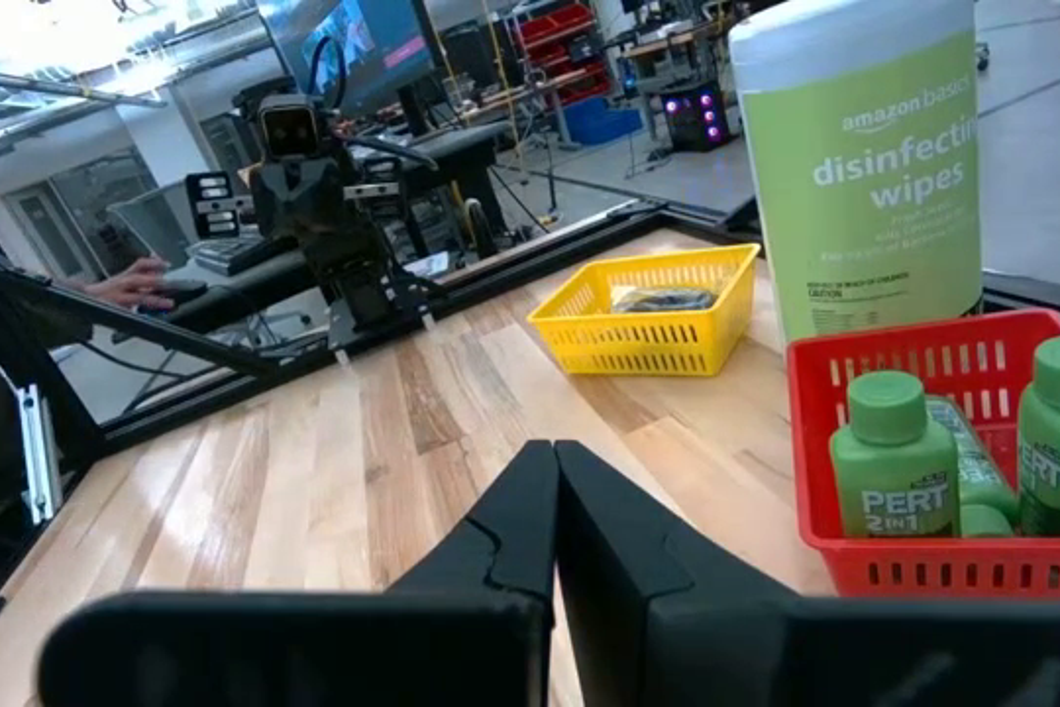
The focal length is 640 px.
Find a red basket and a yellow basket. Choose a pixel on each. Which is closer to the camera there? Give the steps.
Red basket: at (970, 354), depth ≈ 30.9 cm
Yellow basket: at (660, 342), depth ≈ 44.9 cm
Compare the depths: 30.9 < 44.9
Closer: red basket
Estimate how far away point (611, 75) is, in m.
5.347
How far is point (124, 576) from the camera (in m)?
0.475
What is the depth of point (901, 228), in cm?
31.6
